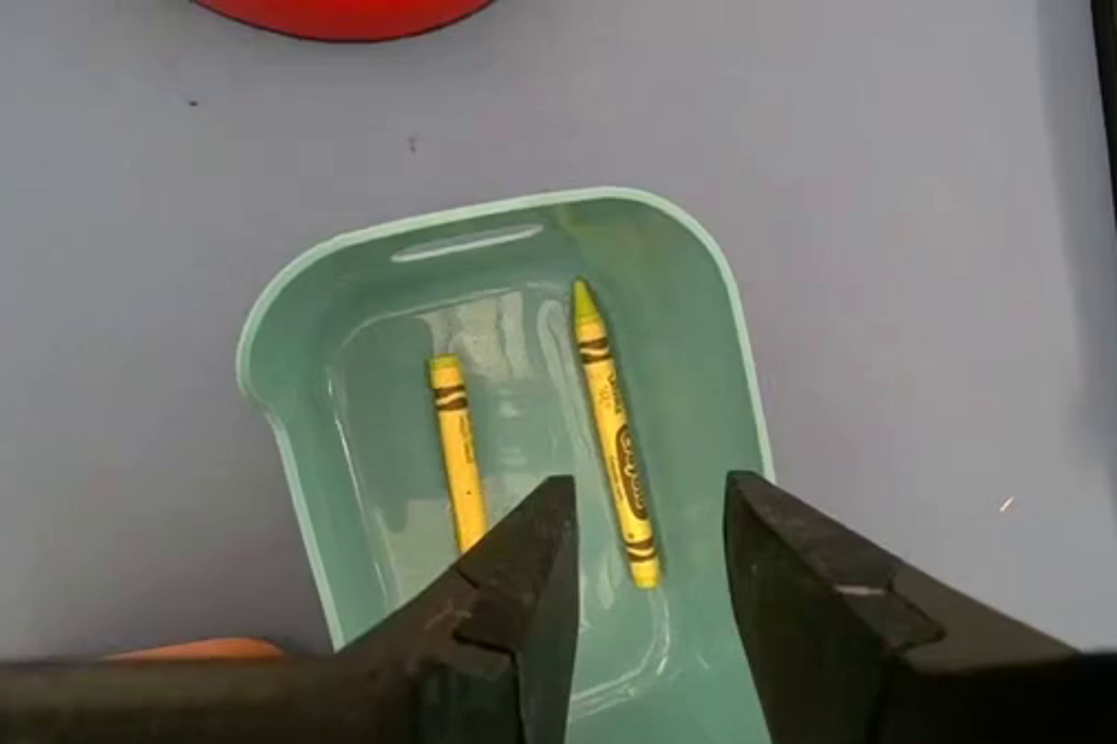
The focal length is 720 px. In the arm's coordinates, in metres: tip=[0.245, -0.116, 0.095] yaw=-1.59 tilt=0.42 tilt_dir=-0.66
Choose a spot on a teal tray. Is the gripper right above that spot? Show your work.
Teal tray: pixel (283, 398)
Going straight down, the gripper lands at: (527, 457)
Offset right in the picture ≈ -0.059 m
Offset up in the picture ≈ 0.018 m
Picture right, in the arm's axes = (cos(yaw), sin(yaw)) = (cos(-1.59), sin(-1.59)) = (-0.019, -1.000)
Picture up, in the arm's axes = (-sin(yaw), cos(yaw)) = (1.000, -0.019)
Move = offset right · picture right + offset up · picture up = -0.059 · (-0.019, -1.000) + 0.018 · (1.000, -0.019) = (0.019, 0.059) m
Goal = tip + move = (0.245, -0.116) + (0.019, 0.059) = (0.264, -0.057) m
Distance to move = √(0.019² + 0.059²) = 0.062 m
Lined up (within 0.02 m)? 0.062 ≥ 0.02, so no
